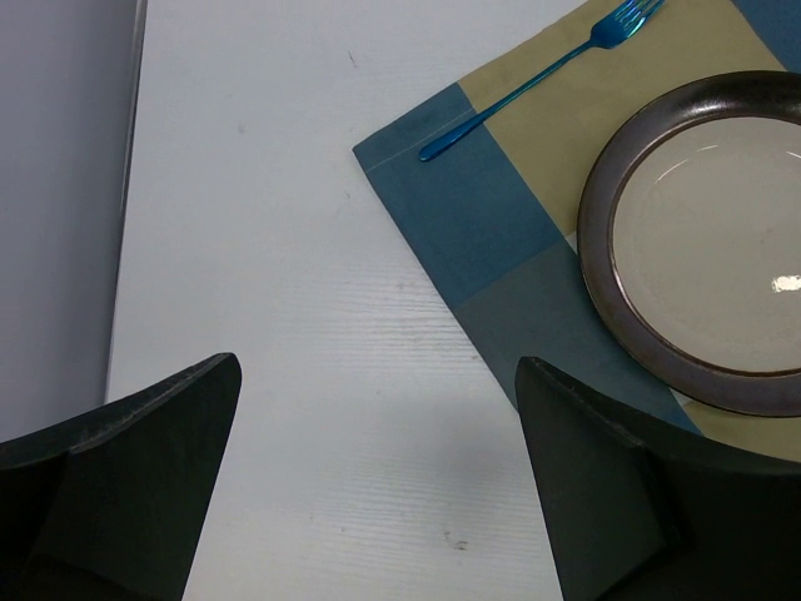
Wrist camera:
### The plate at (714, 238), relative to the gripper: left side or right side?
right

### Where is the fork at (611, 31) left-right relative to the gripper fingers, and how far? In cm, please. Number only. Positive means left.
-16.5

### How far ahead of your fingertips is the plate at (714, 238), counting only the way the gripper faces? In cm, please. Number only.
16.2

### What's the forward offset of the fork at (611, 31) from the fingertips along the tool axis? In cm, please. Number only.
30.7

